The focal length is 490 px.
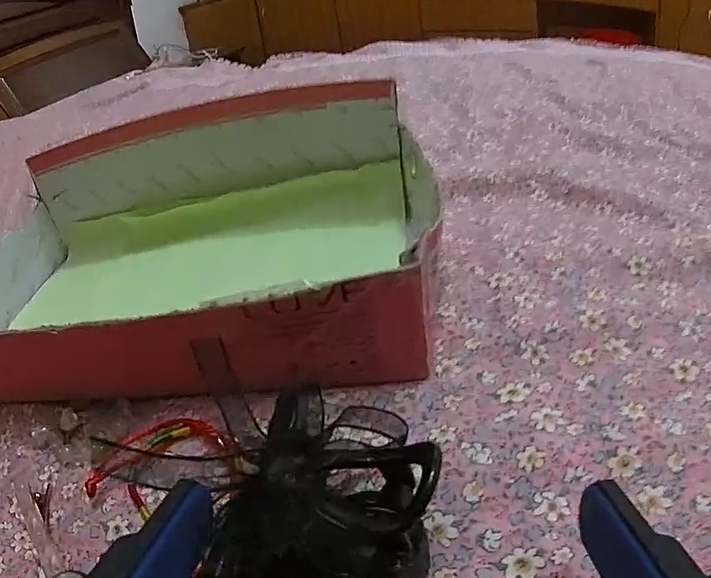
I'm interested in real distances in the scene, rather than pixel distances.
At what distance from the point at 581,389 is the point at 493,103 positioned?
33.4 centimetres

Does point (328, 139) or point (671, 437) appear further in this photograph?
point (328, 139)

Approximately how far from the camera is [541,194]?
11.12 inches

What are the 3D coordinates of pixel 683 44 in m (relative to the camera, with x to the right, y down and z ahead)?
(1.419, -1.169, 1.609)

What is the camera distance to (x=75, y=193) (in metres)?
0.323

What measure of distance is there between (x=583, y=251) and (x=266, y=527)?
195 millimetres

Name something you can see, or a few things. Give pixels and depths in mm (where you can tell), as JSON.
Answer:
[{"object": "black hair clip", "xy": [329, 538], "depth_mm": 109}, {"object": "red braided bracelet", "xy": [155, 443]}]

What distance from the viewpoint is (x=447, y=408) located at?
0.171 metres

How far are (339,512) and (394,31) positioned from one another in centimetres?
222.9

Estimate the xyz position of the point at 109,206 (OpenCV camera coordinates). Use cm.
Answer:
(-18.6, -6.7, 33.0)

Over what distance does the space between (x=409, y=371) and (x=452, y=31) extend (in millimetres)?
2147

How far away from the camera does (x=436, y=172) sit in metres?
0.338

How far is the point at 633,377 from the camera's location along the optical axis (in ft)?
0.518

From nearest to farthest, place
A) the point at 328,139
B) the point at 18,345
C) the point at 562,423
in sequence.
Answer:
the point at 562,423 → the point at 18,345 → the point at 328,139

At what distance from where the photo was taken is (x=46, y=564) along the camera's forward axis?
5.35 inches

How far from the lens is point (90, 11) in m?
1.373

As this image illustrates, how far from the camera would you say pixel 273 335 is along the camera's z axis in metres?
0.172

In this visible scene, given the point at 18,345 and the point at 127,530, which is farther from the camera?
the point at 18,345
